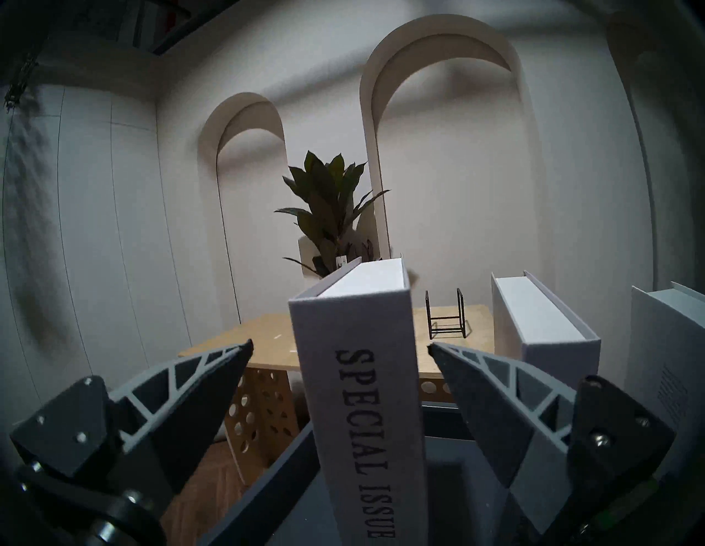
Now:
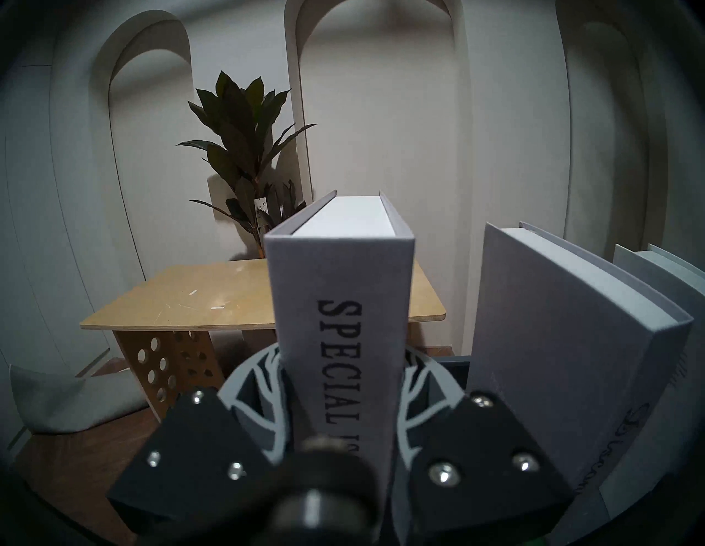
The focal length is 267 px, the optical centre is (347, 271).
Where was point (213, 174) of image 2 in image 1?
[302, 236]
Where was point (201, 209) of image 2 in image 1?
[292, 266]
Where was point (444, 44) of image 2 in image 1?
[509, 103]
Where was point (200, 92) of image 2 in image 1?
[291, 168]
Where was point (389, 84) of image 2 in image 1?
[459, 146]
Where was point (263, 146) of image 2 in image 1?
[344, 211]
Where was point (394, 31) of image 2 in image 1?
[460, 96]
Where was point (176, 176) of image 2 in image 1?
[273, 237]
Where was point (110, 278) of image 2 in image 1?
[210, 320]
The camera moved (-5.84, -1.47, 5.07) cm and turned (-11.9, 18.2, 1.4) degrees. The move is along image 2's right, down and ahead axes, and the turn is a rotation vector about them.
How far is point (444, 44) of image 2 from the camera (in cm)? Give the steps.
Same point in image 1: (509, 103)
Lens distortion: too large to triangulate
Depth by eye ≈ 113.4 cm
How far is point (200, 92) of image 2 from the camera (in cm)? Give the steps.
Same point in image 1: (291, 168)
Lens distortion: too large to triangulate
Depth by eye ≈ 85.8 cm
